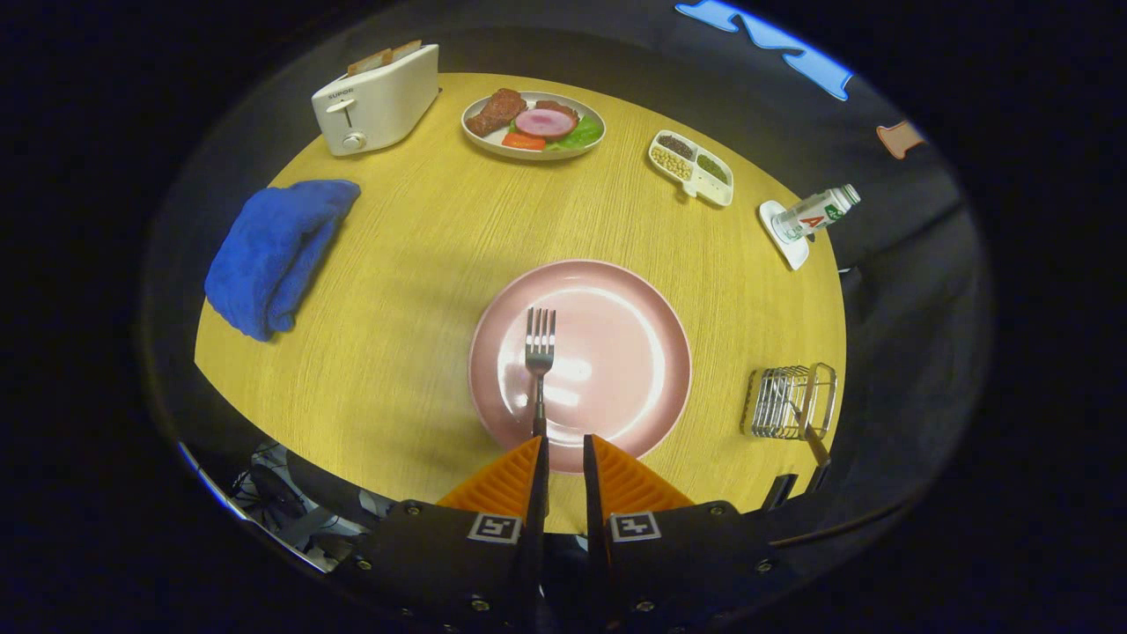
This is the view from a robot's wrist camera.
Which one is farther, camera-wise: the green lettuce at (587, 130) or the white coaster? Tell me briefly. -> The white coaster is further away.
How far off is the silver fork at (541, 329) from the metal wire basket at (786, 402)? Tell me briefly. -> Straight line: 29.8 cm.
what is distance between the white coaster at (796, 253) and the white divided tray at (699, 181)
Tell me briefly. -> 24.8 cm or so.
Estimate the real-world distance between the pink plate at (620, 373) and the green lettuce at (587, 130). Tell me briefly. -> That's roughly 37.1 cm.
